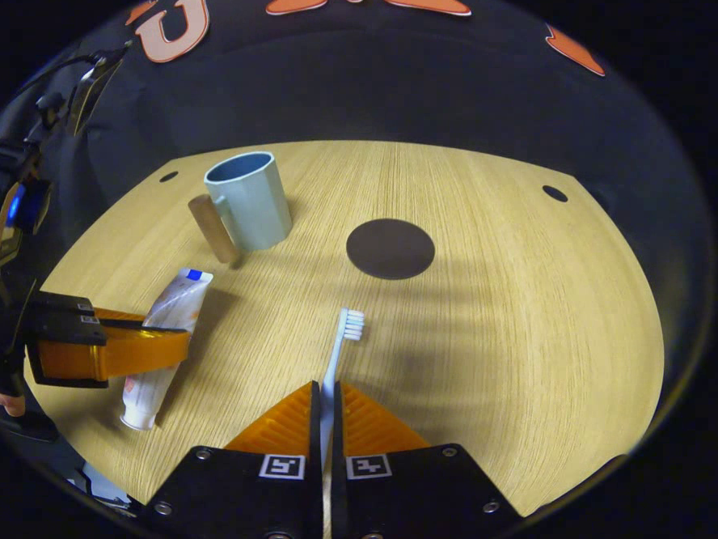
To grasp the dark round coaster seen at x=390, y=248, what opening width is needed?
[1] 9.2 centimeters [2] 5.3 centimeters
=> 1
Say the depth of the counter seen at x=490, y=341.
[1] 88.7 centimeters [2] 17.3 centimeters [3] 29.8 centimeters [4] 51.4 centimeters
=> 2
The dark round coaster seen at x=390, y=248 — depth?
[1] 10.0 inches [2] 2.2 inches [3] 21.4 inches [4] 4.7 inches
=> 1
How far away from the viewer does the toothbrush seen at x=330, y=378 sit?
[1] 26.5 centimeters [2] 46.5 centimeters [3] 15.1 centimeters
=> 3
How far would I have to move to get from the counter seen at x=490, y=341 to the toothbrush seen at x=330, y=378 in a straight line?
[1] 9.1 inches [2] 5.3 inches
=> 2
